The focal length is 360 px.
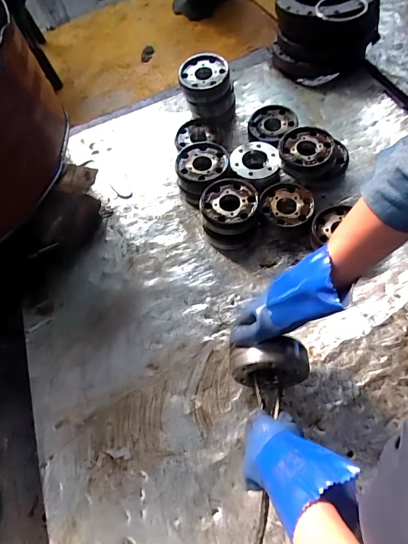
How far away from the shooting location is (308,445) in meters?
0.432

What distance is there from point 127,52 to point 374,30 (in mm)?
622

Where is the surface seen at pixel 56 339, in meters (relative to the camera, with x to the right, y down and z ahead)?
(-0.286, 0.131, 0.691)

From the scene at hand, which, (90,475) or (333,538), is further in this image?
(90,475)

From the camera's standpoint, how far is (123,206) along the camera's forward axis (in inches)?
32.06

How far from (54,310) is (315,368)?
513mm

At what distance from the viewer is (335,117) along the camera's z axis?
84.7cm

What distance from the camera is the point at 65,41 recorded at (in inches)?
41.93

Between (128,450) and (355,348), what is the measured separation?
0.427 m

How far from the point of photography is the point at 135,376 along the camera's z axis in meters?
0.649

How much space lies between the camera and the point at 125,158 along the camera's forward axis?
86.3cm

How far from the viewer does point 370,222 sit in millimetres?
416

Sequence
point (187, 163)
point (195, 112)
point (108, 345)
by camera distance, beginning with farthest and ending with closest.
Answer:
point (195, 112), point (187, 163), point (108, 345)

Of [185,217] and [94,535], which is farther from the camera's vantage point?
[185,217]

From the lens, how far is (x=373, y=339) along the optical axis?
2.072ft

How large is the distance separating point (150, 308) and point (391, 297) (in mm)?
460

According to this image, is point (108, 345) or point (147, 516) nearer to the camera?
point (147, 516)

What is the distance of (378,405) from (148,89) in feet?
2.957

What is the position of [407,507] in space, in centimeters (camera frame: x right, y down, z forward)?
(13.8, 16.0, 24.3)

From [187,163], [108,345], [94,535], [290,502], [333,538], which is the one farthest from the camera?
[187,163]

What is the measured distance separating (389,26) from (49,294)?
3.382 ft

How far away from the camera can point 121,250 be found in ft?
2.506

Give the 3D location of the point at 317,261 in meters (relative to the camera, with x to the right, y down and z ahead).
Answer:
(0.144, -0.014, 0.454)
